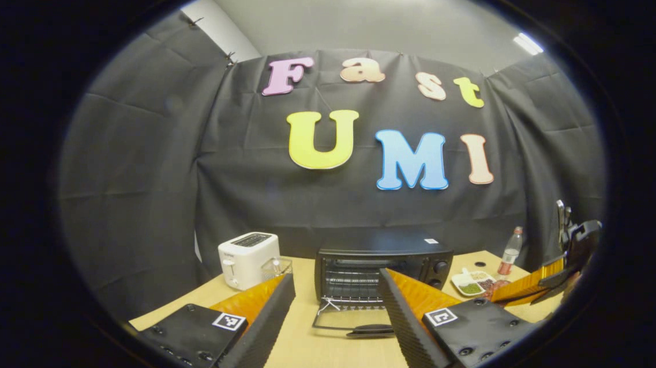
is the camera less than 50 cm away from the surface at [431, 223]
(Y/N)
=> N
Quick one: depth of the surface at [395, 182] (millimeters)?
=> 824 mm
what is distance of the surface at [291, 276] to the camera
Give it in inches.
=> 5.3 in
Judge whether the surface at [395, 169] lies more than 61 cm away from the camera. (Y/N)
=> Y
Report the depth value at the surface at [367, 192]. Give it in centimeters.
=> 83.0 cm
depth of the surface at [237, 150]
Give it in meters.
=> 0.864 m
